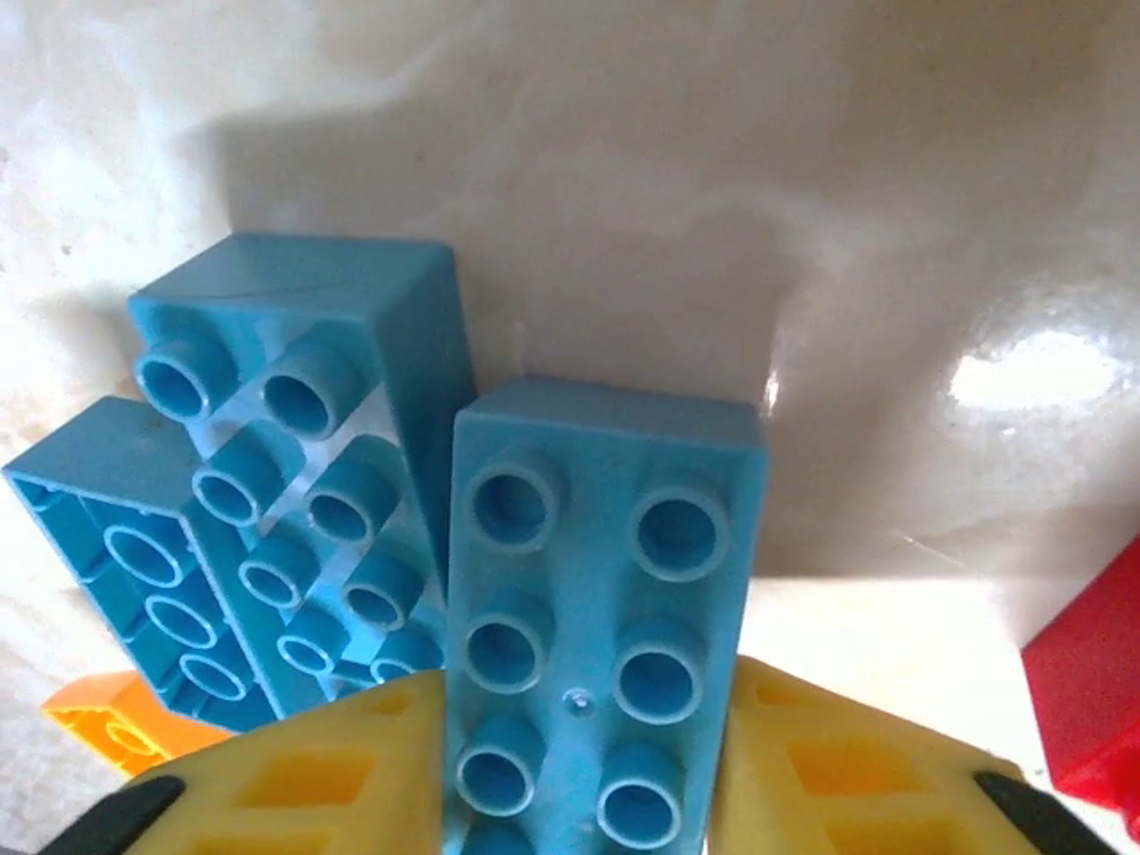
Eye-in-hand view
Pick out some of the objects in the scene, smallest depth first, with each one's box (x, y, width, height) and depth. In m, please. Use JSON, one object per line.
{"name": "red toy building block", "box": [1022, 538, 118, 303], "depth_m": 0.082}
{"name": "orange toy building block", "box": [41, 672, 191, 105], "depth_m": 0.150}

